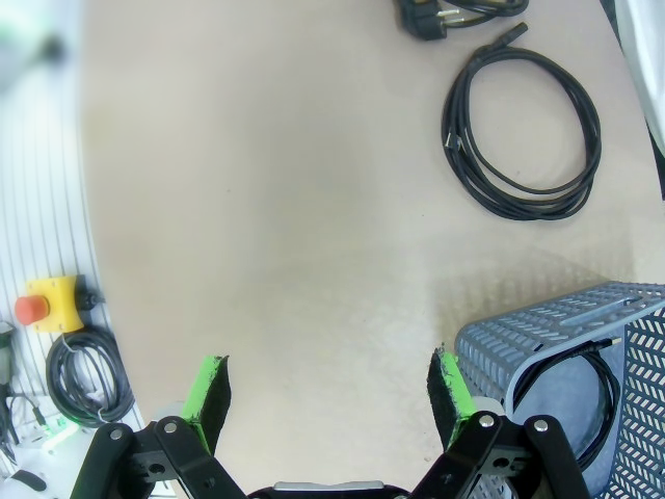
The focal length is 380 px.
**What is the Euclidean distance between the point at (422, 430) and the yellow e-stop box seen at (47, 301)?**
I'd say 47.6 cm.

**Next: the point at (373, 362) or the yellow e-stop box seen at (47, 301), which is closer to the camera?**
Looks like the point at (373, 362).

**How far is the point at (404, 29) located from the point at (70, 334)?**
~54.9 cm

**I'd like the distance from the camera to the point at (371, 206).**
The point at (371, 206) sits about 30.5 cm away.

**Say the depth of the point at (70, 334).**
Close to 42.7 cm.

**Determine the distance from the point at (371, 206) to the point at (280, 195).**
Looks like 7.5 cm.

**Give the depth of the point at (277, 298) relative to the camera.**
Roughly 30.9 cm from the viewpoint.

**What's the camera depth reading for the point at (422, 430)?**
The camera is 31.8 cm from the point at (422, 430).

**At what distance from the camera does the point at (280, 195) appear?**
30.4 cm.

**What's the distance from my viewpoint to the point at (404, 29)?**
I'd say 29.6 cm.

